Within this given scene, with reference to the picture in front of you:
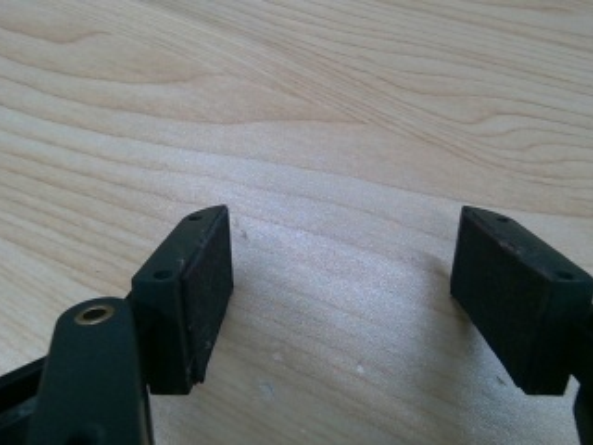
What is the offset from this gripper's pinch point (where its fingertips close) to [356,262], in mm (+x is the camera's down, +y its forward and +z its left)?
(5, 3, -4)

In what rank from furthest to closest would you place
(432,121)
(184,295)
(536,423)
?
(432,121) → (536,423) → (184,295)

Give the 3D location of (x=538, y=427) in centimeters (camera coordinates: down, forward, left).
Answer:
(4.9, 9.4, -5.8)

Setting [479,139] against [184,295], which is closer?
[184,295]

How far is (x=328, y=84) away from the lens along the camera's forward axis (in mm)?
147

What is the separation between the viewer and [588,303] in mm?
64

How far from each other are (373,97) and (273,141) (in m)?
0.041

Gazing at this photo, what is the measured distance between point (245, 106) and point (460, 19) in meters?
0.098

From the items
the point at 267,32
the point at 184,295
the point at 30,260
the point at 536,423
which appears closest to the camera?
the point at 184,295

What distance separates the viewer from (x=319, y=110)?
141 millimetres

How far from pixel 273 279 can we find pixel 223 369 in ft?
0.088

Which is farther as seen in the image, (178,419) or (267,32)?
(267,32)

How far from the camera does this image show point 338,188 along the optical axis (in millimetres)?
126

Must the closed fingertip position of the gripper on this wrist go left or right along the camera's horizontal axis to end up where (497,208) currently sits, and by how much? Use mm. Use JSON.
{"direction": "right", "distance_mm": 50}

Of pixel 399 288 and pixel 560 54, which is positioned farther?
pixel 560 54

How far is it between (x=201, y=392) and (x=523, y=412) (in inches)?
3.12

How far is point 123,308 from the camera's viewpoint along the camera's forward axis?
0.064 metres

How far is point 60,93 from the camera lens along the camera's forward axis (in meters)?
0.147

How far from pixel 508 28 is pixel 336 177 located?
10.4 cm

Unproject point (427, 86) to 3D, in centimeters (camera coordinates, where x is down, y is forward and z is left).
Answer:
(-5.0, 14.6, -4.8)

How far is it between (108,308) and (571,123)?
154 millimetres

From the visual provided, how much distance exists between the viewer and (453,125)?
0.451 ft

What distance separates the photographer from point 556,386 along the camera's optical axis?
0.069 m

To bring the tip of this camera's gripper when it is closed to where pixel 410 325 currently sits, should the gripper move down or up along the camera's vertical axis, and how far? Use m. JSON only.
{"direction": "down", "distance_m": 0.021}

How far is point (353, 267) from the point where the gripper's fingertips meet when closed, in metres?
0.007

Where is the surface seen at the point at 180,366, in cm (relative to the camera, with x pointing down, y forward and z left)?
(2.4, 6.9, 1.9)

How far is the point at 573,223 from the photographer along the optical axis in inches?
4.72
